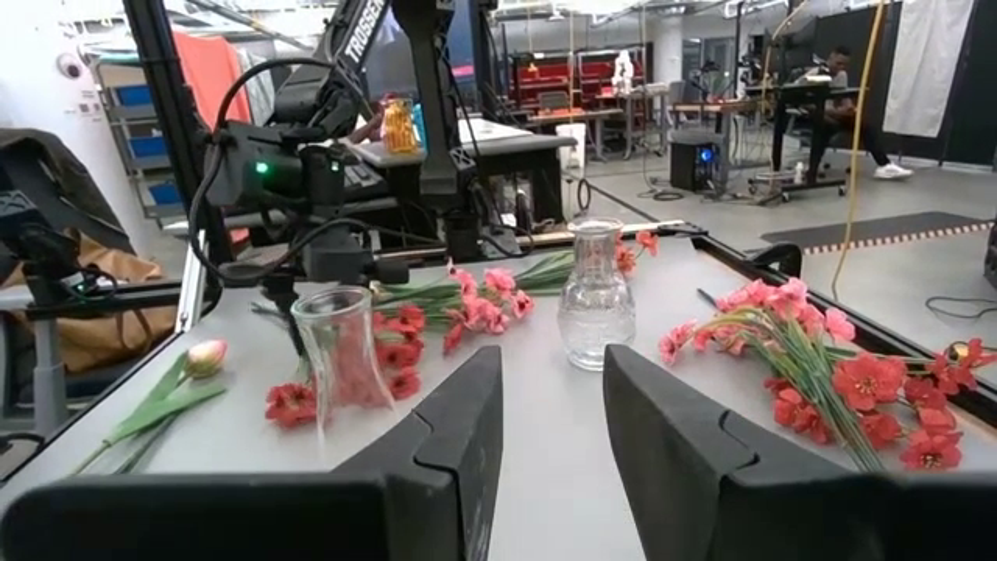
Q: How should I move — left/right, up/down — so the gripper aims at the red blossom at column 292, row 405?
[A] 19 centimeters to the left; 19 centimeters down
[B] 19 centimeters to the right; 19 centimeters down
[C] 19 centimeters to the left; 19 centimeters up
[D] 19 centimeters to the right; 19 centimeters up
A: A
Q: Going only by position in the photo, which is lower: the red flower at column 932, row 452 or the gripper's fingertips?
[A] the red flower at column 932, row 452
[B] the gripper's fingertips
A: A
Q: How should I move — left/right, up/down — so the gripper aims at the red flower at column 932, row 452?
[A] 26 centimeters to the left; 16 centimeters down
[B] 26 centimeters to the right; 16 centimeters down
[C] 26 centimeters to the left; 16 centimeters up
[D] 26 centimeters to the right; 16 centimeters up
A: B
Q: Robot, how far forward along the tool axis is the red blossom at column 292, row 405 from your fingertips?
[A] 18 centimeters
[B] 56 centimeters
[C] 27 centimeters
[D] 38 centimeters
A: C
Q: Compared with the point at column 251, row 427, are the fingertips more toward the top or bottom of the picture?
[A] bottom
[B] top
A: B
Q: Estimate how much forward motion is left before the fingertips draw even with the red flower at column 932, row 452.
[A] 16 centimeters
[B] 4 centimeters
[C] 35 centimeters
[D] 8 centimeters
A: A
